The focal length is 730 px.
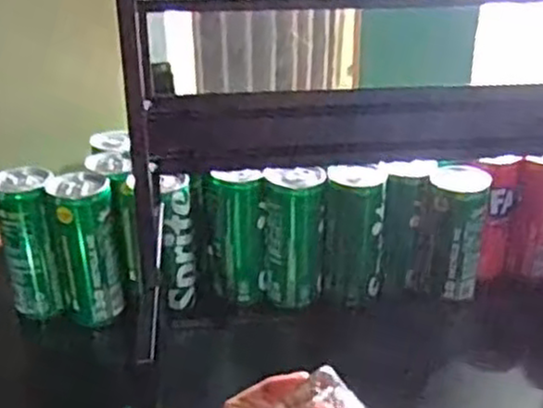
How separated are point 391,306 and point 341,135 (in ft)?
0.67

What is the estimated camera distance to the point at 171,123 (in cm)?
54.9

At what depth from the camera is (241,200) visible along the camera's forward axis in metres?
0.67

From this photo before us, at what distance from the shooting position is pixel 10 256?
2.170 ft

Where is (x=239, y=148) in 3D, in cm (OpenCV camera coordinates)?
(-2.5, -4.3, 57.6)

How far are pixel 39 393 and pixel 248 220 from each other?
30.5 centimetres

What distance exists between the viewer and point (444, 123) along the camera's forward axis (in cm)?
59.9

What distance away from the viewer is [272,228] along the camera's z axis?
0.67 meters

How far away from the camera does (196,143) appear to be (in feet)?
1.85

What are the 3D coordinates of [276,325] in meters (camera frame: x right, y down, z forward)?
(0.005, 0.121, 0.727)

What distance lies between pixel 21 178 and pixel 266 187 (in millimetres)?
217

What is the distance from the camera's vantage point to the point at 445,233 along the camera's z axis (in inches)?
25.78

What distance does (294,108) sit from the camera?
56.4 centimetres

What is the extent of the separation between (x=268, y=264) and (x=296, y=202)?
0.241ft

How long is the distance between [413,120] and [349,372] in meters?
0.27

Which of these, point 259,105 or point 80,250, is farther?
point 80,250

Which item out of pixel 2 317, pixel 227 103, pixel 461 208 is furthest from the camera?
pixel 2 317

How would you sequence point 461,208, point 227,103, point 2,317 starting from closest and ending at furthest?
1. point 227,103
2. point 461,208
3. point 2,317

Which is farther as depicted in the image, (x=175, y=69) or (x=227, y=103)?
(x=175, y=69)

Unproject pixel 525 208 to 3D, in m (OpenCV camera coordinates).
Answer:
(0.250, 0.004, 0.708)

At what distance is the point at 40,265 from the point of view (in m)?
0.67

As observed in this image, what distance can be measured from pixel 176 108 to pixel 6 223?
0.708ft

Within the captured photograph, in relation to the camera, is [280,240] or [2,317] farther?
[2,317]
